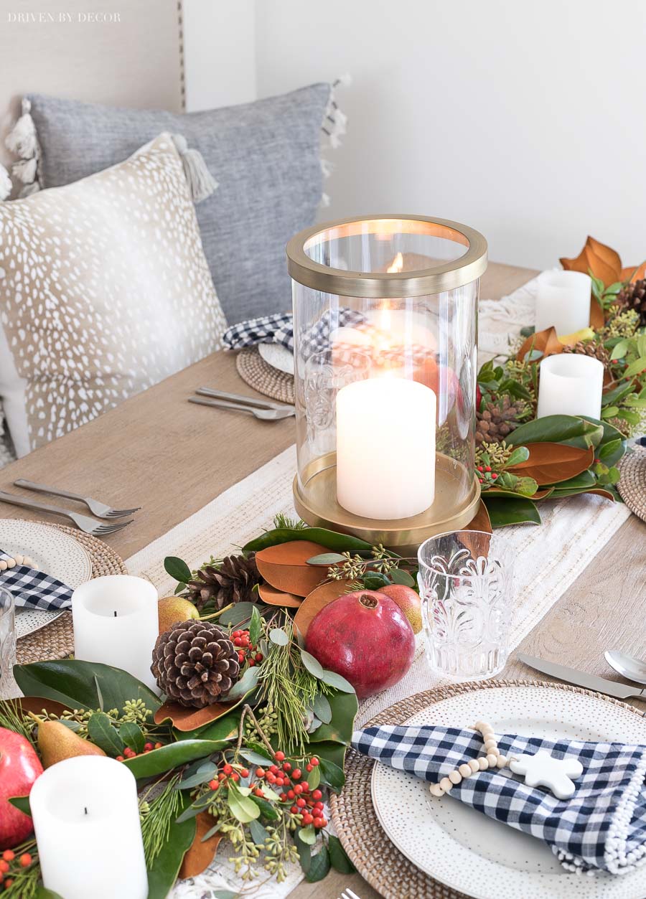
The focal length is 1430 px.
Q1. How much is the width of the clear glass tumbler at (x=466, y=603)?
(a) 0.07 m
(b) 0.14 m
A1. (a) 0.07 m

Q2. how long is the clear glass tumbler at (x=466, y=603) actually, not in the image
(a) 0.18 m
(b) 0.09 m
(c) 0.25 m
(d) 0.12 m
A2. (d) 0.12 m

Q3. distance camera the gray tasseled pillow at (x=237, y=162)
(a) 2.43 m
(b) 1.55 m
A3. (a) 2.43 m

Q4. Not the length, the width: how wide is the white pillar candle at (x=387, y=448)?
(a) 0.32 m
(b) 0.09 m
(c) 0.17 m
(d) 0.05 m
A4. (b) 0.09 m

